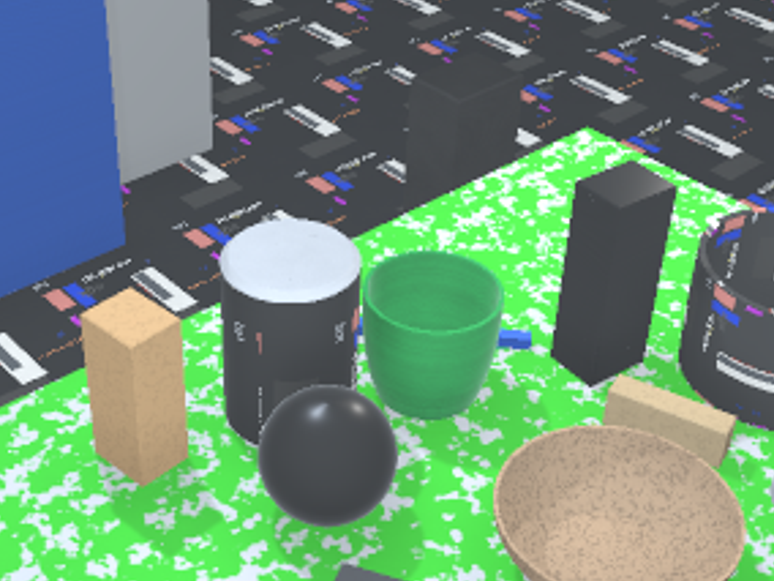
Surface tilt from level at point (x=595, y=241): 90°
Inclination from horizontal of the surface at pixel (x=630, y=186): 1°
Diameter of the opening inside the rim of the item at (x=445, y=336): 7 centimetres
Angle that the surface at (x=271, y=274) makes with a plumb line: 89°
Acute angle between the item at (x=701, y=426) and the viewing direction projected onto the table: 62°
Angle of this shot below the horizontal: 36°
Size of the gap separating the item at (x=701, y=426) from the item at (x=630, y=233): 2 centimetres
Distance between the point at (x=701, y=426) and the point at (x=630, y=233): 11 centimetres
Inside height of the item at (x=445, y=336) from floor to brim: 6 centimetres
